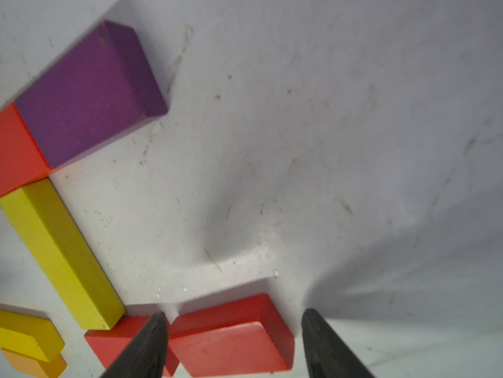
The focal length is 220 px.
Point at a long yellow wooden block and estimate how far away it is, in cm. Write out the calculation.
Position in the image: (36, 211)
Endpoints: (21, 187), (107, 329)
Apparent size = sqrt((107 - 21)^2 + (329 - 187)^2) = 166 px
Real size ≈ 8.8 cm
Depth = focal length * real size / apparent size = 220 * 8.8 / 166 = 11.7 cm
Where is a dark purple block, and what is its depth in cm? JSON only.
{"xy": [95, 96], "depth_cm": 7.8}
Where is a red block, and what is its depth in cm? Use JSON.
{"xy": [235, 337], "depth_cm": 10.2}
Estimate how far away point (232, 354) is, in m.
0.107
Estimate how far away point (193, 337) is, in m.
0.111
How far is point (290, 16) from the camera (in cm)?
6.4
